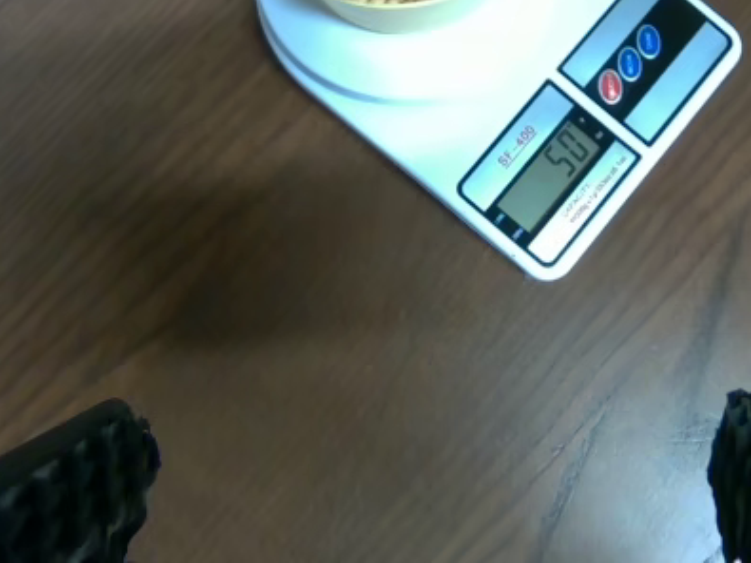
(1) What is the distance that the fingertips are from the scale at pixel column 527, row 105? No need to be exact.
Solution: about 21 cm
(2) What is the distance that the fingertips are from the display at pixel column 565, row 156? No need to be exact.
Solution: about 20 cm
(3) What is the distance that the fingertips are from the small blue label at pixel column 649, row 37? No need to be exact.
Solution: about 25 cm
